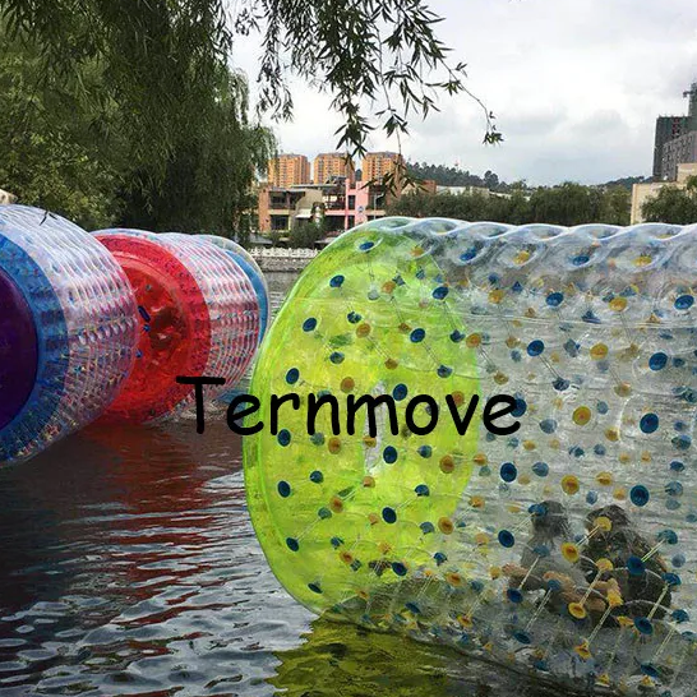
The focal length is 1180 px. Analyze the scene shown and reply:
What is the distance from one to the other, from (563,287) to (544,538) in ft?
3.48

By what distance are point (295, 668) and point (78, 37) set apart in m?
3.10

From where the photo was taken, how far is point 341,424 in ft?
17.9

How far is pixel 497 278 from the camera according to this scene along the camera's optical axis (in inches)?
206

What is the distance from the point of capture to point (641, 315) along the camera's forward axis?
473 cm

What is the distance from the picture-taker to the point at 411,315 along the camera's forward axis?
17.6 feet

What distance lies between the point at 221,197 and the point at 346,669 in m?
27.3

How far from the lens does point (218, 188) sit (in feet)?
104

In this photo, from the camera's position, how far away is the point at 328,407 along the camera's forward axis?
17.9ft

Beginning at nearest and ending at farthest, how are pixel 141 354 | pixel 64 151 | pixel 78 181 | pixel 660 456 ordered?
pixel 660 456 < pixel 64 151 < pixel 141 354 < pixel 78 181

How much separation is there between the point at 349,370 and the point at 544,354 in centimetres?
97

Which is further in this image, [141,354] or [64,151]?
[141,354]

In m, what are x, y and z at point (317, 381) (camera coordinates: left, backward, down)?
(0.15, -5.50, 0.15)

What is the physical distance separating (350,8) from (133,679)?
3.12 meters

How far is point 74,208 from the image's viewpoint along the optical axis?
2818 cm

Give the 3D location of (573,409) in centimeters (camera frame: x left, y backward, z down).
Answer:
(-92, -481, 25)

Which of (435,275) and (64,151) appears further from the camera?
(64,151)

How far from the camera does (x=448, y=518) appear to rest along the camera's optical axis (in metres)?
5.14

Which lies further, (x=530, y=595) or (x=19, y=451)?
(x=19, y=451)

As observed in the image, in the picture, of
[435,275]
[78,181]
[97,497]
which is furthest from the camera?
[78,181]

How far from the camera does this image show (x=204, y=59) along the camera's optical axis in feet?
18.0

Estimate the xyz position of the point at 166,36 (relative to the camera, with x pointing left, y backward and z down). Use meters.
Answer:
(0.77, -5.06, -1.32)

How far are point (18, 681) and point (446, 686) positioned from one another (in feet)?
6.42
